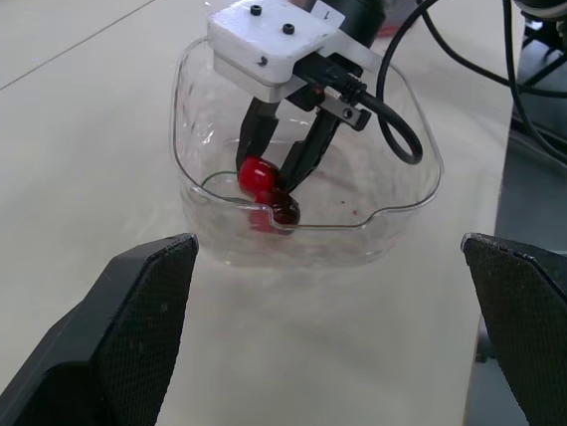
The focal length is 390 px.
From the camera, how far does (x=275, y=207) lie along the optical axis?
246 mm

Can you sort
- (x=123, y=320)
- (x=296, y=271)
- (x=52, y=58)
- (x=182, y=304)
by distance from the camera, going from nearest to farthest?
(x=123, y=320)
(x=182, y=304)
(x=296, y=271)
(x=52, y=58)

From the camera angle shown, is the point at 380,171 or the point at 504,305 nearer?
the point at 504,305

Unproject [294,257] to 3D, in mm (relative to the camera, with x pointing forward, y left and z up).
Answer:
(255, -8, -29)

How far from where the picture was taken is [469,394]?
21.9 centimetres

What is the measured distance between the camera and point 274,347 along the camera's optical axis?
21.8 centimetres

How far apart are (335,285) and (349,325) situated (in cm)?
2.7

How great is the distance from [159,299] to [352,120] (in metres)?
0.156

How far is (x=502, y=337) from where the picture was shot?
0.082 metres

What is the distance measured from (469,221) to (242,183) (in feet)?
0.581

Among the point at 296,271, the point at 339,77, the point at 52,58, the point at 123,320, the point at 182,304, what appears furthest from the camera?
the point at 52,58

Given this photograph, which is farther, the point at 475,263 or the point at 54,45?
the point at 54,45

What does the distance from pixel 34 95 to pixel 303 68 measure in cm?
24.1

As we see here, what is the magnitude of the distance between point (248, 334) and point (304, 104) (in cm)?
12.9

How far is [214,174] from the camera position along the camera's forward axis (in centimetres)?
28.2

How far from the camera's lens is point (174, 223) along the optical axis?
0.827 ft

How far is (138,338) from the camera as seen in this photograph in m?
0.066

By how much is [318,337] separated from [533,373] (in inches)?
6.41

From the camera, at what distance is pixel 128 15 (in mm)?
392

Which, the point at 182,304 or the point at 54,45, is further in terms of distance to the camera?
the point at 54,45

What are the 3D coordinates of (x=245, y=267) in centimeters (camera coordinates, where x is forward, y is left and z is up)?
(24.6, 2.4, -3.4)

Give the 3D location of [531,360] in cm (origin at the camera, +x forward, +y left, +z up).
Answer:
(7.1, -4.7, -2.8)

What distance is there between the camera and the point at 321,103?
204 millimetres
